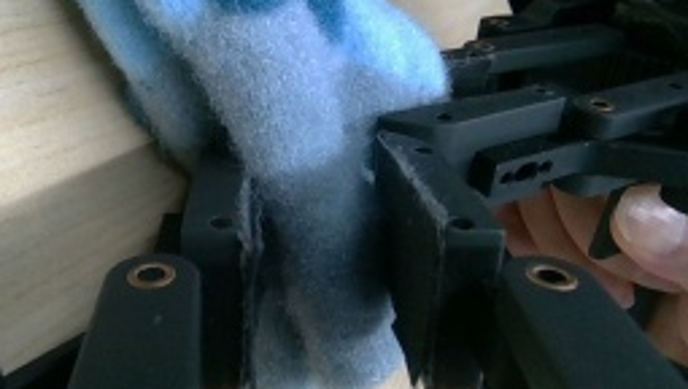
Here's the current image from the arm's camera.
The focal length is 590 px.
Please tell me the depth of the point at (273,25) as seen from the camera. [centimetres]
10 cm
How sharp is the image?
It is rather soft and grainy, with little fine detail.
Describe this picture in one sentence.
A black gripper holds a fuzzy blue and grey piece of fabric between its jaws, with pale wood behind it and part of a person's hand at the right.
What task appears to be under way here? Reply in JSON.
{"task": "gripping or moving a soft piece of fabric"}
Quick one: depth of the spot at (276,341)? [centimetres]
9 cm
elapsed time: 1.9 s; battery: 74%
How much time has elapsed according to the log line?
The elapsed time is 1.9 s.
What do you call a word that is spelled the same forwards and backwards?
It is called a palindrome.
Depth reading at the spot at (338,317)? [centimetres]
9 cm
How far into the scene is the spot at (230,125), counting from the camera? [centimetres]
9 cm
